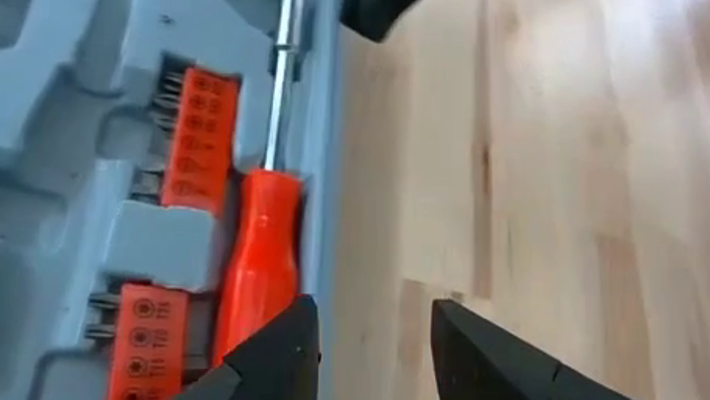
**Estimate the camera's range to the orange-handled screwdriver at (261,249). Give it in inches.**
From the lens, the orange-handled screwdriver at (261,249) is about 5.7 inches away.

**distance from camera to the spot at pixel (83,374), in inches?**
The distance from the camera to the spot at pixel (83,374) is 4.7 inches.

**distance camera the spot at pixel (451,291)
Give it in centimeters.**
Measured from the camera, the spot at pixel (451,291) is 19.7 centimeters away.

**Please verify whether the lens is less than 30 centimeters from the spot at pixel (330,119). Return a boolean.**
true

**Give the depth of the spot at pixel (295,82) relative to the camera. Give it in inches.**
From the lens, the spot at pixel (295,82) is about 7.1 inches away.

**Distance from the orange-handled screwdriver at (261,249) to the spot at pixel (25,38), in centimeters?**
A straight line from the spot at pixel (25,38) to the orange-handled screwdriver at (261,249) would be 9.1 centimeters long.

